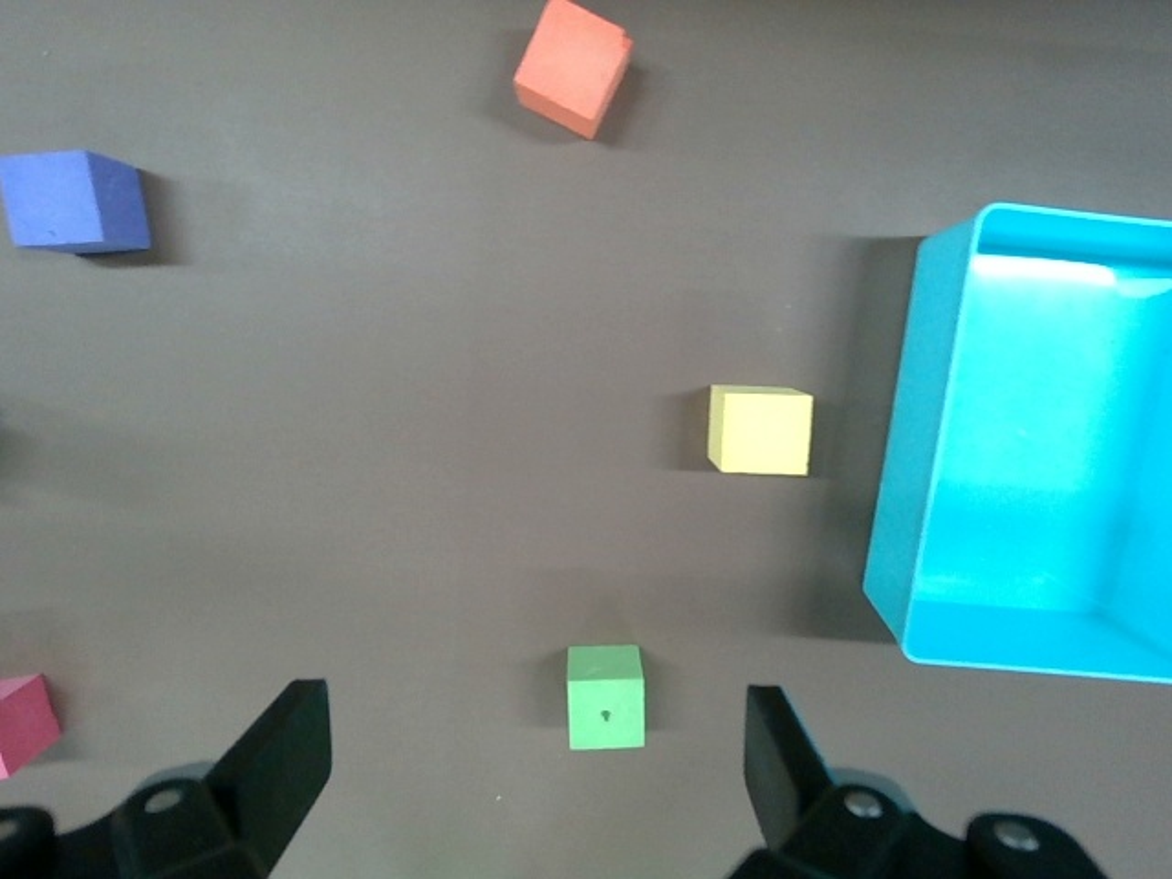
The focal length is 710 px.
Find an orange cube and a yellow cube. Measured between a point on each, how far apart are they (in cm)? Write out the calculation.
Orange cube: pixel (575, 59), depth ≈ 48.0 cm
Yellow cube: pixel (759, 425), depth ≈ 51.8 cm
Offset across the image ≈ 28.2 cm
Depth offset = 51.8 − 48.0 = 3.8 cm
Total distance = √(offset across the image² + depth offset²) = √(28.2² + 3.8²) = 28.5 cm
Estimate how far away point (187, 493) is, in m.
0.585
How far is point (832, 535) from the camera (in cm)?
59.7
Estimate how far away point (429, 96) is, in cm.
53.6
